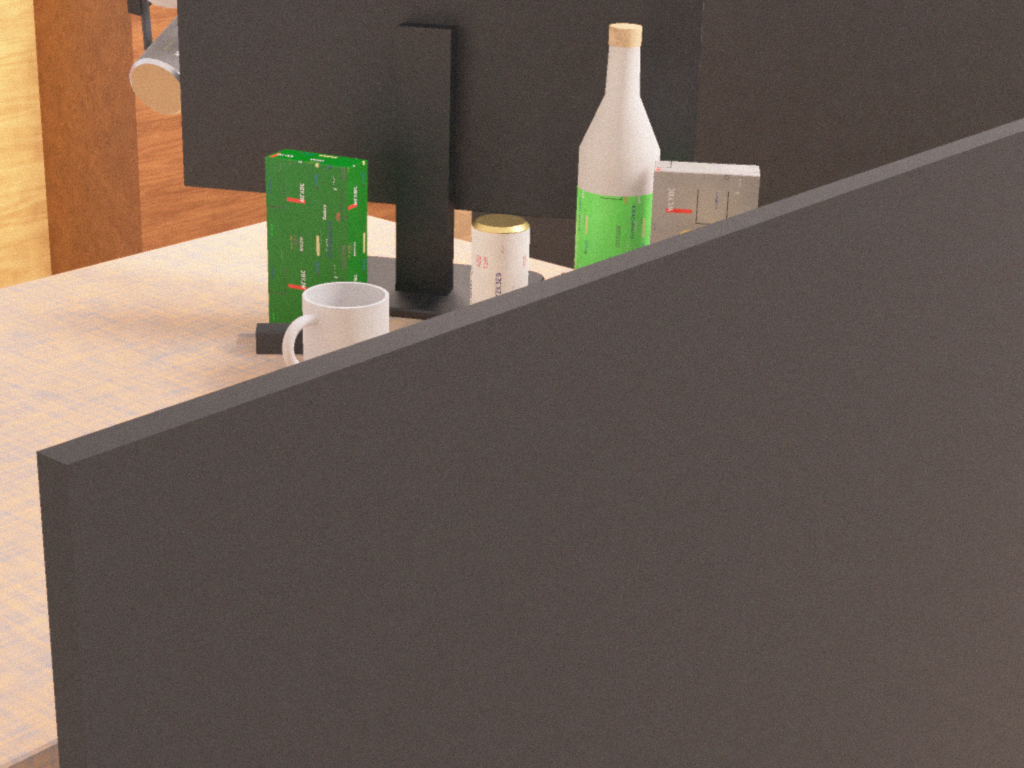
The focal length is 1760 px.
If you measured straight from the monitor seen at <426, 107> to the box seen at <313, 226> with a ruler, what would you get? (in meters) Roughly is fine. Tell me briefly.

Around 0.2 metres.

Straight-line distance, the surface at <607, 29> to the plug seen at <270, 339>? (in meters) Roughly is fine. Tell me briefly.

Just about 0.4 metres.

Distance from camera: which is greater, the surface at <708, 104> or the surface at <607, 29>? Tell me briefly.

The surface at <708, 104> lies farther out.

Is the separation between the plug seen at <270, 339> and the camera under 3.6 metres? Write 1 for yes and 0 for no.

1

